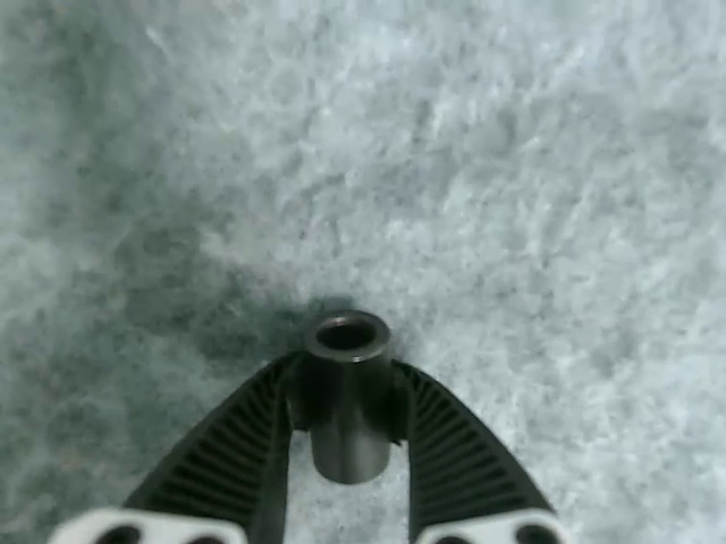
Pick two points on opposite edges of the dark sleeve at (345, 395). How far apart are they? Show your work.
Physical size ≈ 3.8 cm
Opposite edges: (322, 320), (371, 478)
Size in pixels = sqrt((371 - 322)^2 + (478 - 320)^2) = 165 px
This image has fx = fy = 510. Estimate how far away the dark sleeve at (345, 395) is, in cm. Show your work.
Distance = focal length * physical size / size in pixels = 510 * 3.8 / 165 = 11.7 cm
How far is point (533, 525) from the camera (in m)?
0.074
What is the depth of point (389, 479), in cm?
12.6
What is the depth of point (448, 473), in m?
0.089
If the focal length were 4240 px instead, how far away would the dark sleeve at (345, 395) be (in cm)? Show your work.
Distance = focal length * physical size / size in pixels = 4240 * 3.8 / 165 = 97.6 cm
